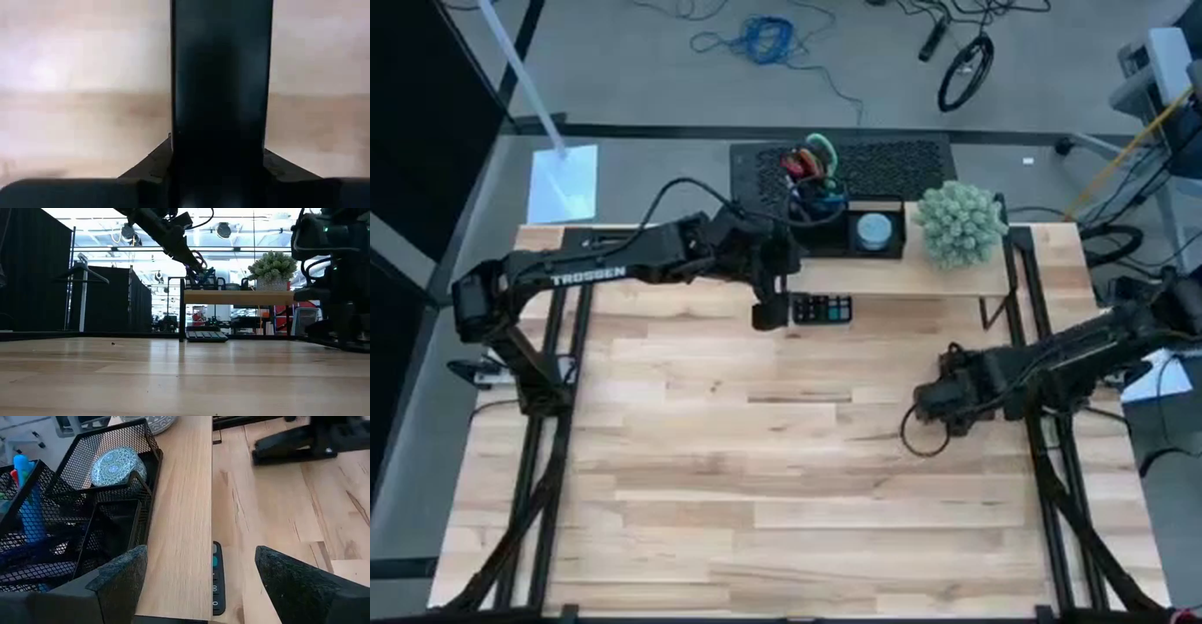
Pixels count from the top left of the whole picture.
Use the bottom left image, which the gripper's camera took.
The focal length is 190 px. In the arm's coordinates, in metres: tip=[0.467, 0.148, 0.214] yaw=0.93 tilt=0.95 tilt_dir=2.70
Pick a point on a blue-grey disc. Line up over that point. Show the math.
Blue-grey disc: at (118, 467)
Spot straight below the gripper: (231, 607)
Offset right in the image ≈ -0.093 m
Offset up in the image ≈ 0.121 m
Image right, in the arm's axes = (cos(yaw), sin(yaw)) = (cos(0.93), sin(0.93)) = (0.598, 0.802)
Image up, in the arm's axes = (-sin(yaw), cos(yaw)) = (-0.802, 0.598)
Move = offset right × image right + offset up × image up = -0.093 × (0.598, 0.802) + 0.121 × (-0.802, 0.598) = (-0.153, -0.002) m
Goal = tip + move = (0.467, 0.148) + (-0.153, -0.002) = (0.314, 0.146) m
Length of the move = √((-0.153)² + (-0.002)²) = 0.153 m
Lined up before the move (within 0.02 m)? 0.153 ≥ 0.02, so no
